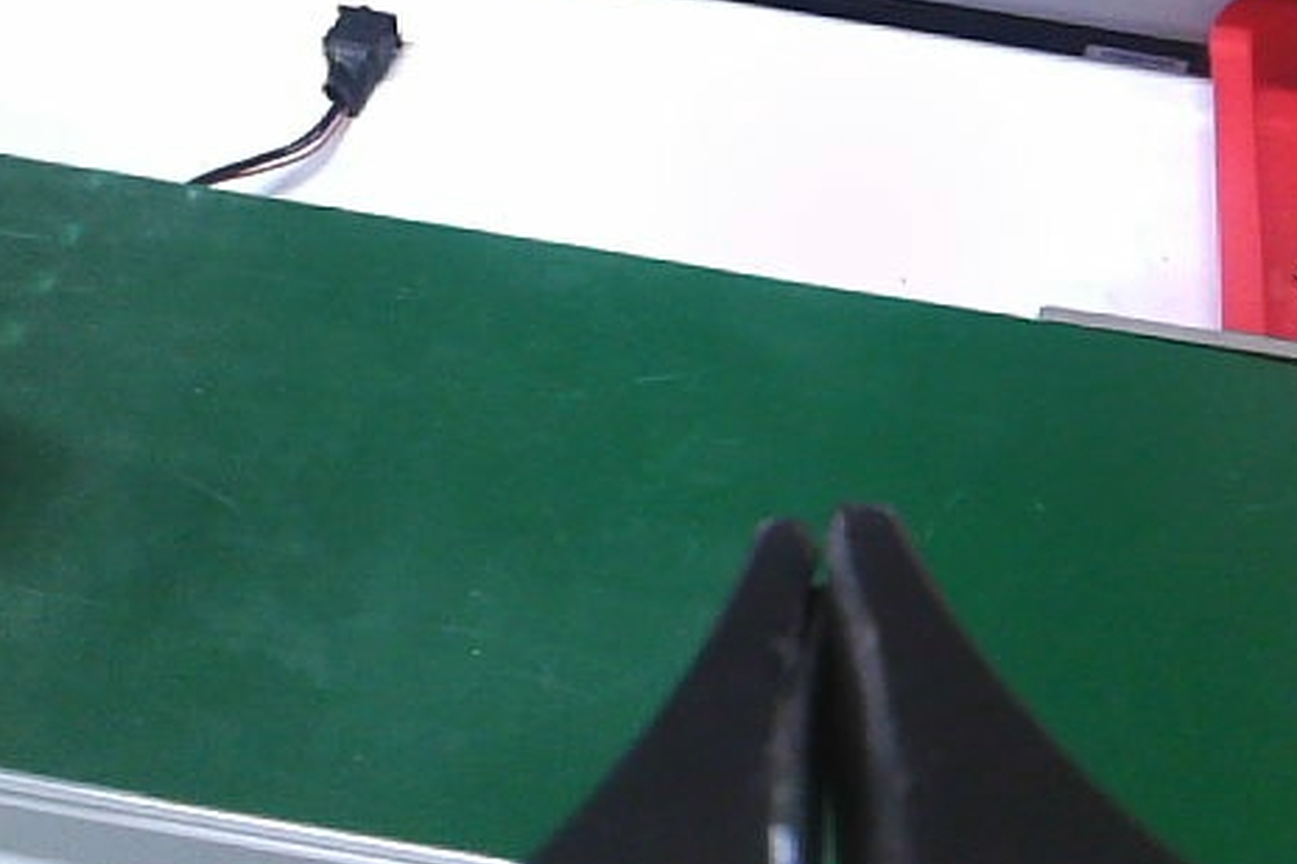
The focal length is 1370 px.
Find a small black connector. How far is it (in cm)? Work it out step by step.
Pixel: (364, 34)
Opposite edges: (333, 100), (376, 13)
Size in pixels = sqrt((376 - 333)**2 + (100 - 13)**2) = 97 px
True size ~ 3.5 cm
Depth = focal length * true size / size in pixels = 1370 * 3.5 / 97 = 49.4 cm
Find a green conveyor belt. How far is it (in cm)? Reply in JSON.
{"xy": [339, 518], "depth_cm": 30.7}
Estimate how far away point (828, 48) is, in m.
0.510
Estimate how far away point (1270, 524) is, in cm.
32.4
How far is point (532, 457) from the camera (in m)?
0.319
